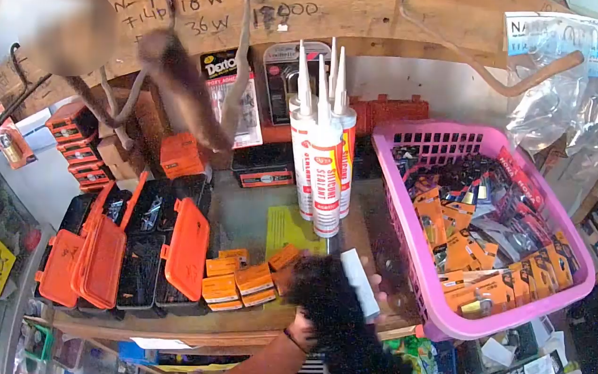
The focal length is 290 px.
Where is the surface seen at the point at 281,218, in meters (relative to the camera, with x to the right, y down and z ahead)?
(-0.045, 0.081, 0.756)

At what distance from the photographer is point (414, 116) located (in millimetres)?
620

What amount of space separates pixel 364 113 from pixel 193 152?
37.9 centimetres

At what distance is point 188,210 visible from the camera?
42.0 cm

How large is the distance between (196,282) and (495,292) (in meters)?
0.42

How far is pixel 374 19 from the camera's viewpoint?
20.5 cm

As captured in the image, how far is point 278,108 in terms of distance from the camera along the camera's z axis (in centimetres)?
59.0

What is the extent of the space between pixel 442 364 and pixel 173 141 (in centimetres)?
93.0

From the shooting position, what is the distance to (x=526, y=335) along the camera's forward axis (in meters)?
0.62

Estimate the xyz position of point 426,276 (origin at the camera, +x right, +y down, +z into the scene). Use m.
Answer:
(0.148, 0.101, 0.303)

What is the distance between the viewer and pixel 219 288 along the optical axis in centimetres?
39.6

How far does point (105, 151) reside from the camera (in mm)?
515

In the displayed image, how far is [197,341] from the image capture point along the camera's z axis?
421mm

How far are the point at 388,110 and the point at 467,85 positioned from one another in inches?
8.09

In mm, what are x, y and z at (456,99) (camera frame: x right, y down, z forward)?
(364, -216, 592)

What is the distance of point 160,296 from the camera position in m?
0.41

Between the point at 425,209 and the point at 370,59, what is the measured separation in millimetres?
338
